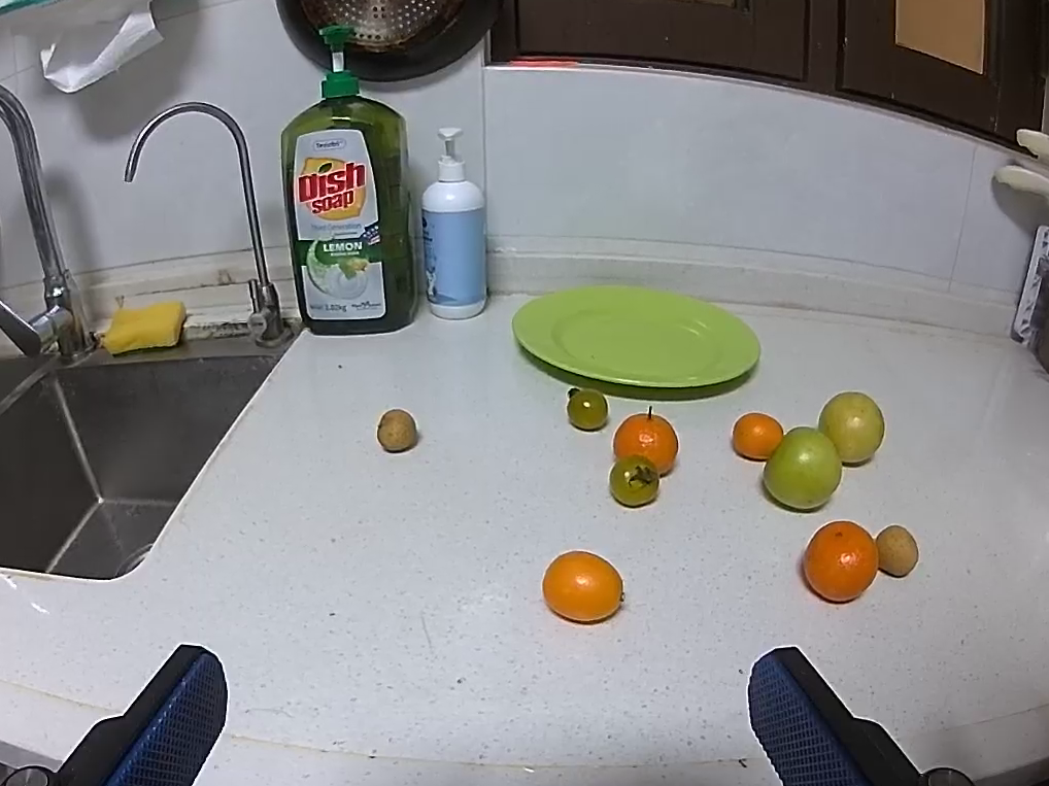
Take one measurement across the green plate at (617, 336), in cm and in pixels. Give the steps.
True span ≈ 22.1 cm
Edge pixels: (512, 323), (759, 351)
Span in the image = √((759 - 512)² + (351 - 323)²) = 249 px
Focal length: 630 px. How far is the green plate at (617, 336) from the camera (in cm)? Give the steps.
Depth = focal length × true span / span in the image = 630 × 22.1 / 249 = 55.9 cm
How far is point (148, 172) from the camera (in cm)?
61.0
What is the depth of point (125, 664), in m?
0.273
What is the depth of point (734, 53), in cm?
56.3
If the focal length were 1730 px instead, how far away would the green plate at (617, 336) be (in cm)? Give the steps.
Depth = focal length × true span / span in the image = 1730 × 22.1 / 249 = 153.5 cm
